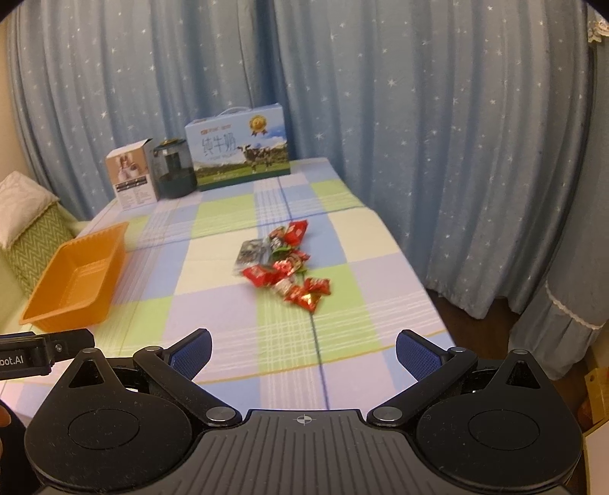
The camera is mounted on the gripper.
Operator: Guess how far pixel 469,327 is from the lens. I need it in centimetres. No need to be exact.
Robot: It's roughly 120 centimetres from the lens.
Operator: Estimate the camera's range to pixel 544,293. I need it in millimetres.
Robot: About 861 millimetres from the camera.
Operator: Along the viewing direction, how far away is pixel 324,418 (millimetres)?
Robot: It's about 56 millimetres away.
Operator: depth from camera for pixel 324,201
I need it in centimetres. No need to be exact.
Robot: Roughly 64 centimetres.
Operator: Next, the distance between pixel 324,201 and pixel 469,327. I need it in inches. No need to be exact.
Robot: ~41 inches
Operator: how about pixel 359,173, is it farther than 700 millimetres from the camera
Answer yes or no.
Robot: yes
